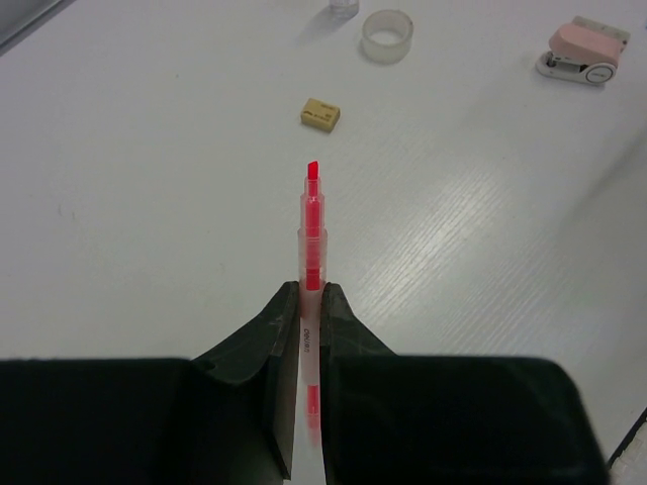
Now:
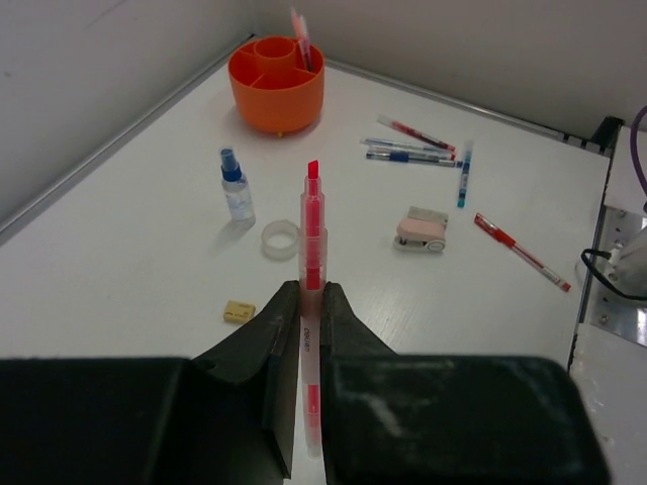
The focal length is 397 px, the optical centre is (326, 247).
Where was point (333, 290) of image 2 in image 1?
on the gripper
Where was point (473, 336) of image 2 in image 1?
[618, 200]
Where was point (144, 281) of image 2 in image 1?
[217, 64]
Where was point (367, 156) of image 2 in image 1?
out of view
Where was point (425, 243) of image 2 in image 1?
[584, 67]
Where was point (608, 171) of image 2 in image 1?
out of view
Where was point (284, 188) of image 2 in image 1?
out of view
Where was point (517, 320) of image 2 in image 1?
out of view
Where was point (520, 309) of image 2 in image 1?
out of view
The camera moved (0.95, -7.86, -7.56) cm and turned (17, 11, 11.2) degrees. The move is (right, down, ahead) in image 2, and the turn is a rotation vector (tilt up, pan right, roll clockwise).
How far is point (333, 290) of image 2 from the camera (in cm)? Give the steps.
Match in image 1: it moves with the camera, so can't triangulate
Depth by eye ≈ 13.2 cm
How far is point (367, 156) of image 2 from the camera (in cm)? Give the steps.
Match in image 1: out of view, so can't triangulate
Depth by eye ≈ 61.9 cm
